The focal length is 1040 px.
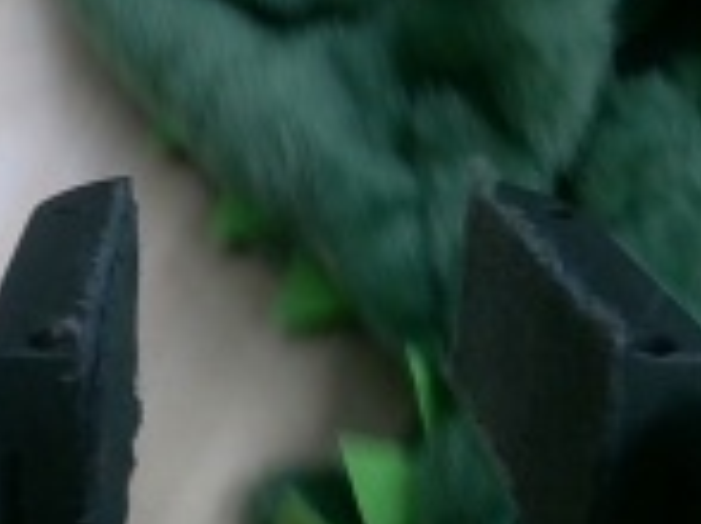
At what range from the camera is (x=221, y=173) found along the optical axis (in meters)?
0.183

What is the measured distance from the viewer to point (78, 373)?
0.074 metres

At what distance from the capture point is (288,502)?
164 mm

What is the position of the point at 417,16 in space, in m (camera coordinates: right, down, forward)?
(0.011, -0.043, 0.183)

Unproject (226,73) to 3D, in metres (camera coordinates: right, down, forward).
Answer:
(-0.022, -0.033, 0.180)

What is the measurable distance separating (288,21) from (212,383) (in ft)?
0.222

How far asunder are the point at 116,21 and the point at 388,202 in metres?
0.063

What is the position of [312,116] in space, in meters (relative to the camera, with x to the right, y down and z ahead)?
(-0.007, -0.025, 0.179)

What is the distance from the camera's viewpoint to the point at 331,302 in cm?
18.4

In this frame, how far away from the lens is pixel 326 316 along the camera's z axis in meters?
0.186

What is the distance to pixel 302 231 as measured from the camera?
180 mm

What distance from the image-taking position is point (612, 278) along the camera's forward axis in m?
0.085

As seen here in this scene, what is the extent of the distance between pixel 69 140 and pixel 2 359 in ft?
0.410

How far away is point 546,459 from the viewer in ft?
0.281

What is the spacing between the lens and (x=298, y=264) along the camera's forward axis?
18.6 centimetres

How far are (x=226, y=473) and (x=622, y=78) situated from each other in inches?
4.33
